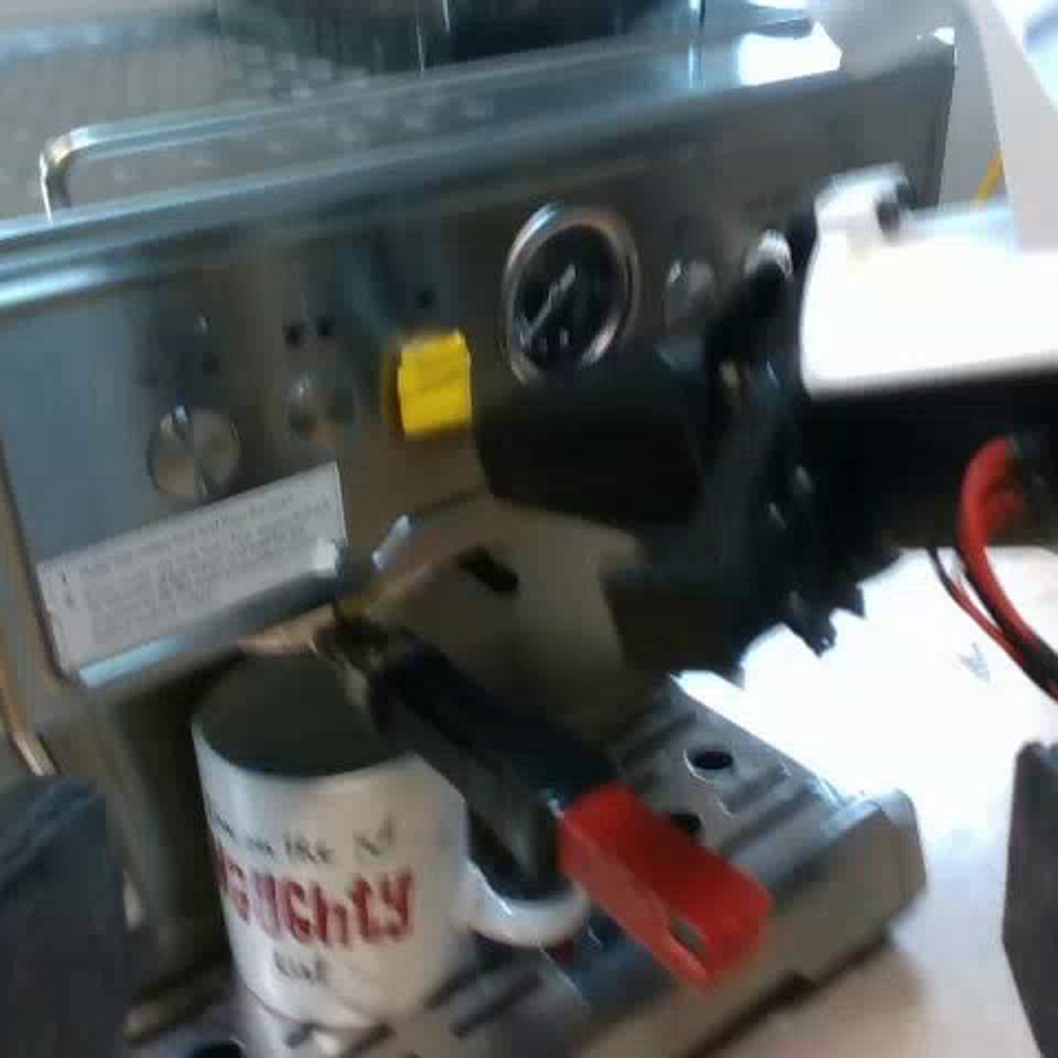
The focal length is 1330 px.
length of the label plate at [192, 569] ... 6.9 cm
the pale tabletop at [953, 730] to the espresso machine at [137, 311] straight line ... 48.9 cm
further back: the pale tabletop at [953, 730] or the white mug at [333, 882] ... the pale tabletop
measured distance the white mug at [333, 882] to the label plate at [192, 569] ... 14.3 cm
